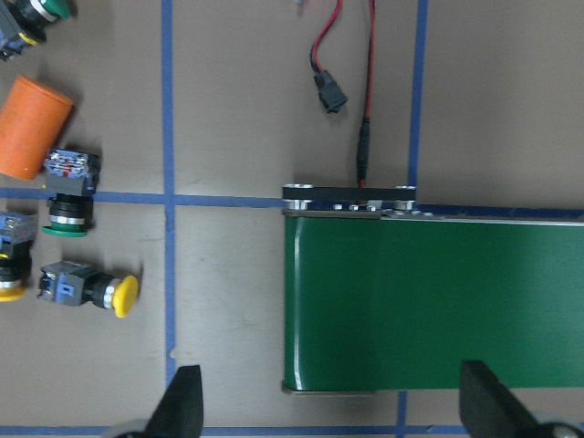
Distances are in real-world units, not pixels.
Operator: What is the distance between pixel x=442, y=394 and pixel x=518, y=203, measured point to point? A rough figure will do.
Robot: Around 22 cm.
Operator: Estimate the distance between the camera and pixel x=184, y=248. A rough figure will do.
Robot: Pixel x=184, y=248 sits about 42 cm away.
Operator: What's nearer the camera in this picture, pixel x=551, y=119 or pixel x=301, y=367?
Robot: Pixel x=301, y=367 is in front.
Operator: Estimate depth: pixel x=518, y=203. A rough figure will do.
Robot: Somewhere near 43 cm.
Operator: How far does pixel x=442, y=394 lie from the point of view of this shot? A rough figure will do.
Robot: Maybe 45 cm.
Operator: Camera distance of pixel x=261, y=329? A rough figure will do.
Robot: Depth: 43 cm.
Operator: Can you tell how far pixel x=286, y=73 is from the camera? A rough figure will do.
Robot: The camera is 40 cm from pixel x=286, y=73.
